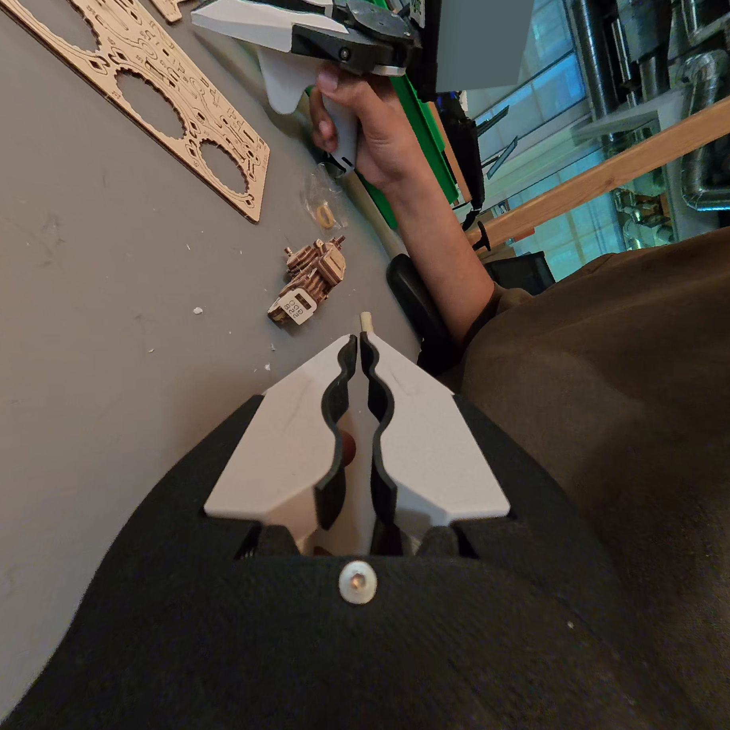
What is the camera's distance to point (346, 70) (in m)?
0.251

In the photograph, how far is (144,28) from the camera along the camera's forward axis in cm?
17.5

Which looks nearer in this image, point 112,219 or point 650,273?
point 112,219

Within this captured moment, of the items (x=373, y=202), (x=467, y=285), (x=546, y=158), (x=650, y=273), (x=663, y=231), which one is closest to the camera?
(x=650, y=273)

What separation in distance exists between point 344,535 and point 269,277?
6.36 inches

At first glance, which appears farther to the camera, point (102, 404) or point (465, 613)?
point (102, 404)

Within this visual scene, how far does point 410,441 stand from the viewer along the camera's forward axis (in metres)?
0.080

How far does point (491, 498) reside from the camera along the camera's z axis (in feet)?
0.220

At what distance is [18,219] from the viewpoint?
10.3 centimetres

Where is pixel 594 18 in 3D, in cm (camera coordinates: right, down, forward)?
(283.1, -427.3, 396.4)

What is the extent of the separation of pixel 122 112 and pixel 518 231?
287.6 centimetres

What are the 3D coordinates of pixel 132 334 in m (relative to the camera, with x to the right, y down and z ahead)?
(-0.088, -0.012, 0.121)

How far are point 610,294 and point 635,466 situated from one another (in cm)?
16.8

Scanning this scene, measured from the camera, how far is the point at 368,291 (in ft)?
1.071

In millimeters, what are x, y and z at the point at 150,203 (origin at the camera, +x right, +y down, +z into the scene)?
(-99, -74, 147)

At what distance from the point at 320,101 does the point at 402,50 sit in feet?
0.262

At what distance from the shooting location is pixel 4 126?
10.8 cm

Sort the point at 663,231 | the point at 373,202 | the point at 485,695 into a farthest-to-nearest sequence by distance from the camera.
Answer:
the point at 663,231 → the point at 373,202 → the point at 485,695

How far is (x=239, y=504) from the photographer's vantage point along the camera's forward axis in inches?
2.57

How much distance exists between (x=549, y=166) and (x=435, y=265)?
19.208 feet

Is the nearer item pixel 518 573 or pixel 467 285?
pixel 518 573

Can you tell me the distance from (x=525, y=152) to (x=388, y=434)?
6356 mm

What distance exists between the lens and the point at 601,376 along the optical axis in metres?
0.230
